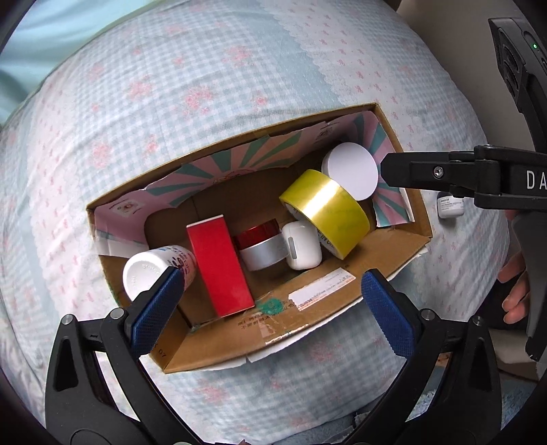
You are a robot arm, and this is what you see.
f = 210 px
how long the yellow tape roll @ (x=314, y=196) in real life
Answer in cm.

around 8.6 cm

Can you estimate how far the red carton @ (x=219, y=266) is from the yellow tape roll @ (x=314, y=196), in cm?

around 11.6 cm

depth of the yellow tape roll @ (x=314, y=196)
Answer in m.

around 0.185 m

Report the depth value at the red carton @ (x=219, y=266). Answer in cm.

around 20.4 cm

